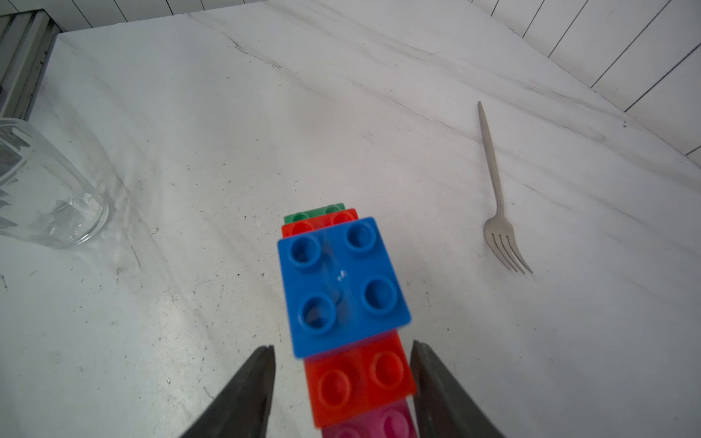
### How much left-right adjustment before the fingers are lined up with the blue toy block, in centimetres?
left: 0.6 centimeters

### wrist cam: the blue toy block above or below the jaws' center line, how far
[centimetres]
up: 3.5 centimeters

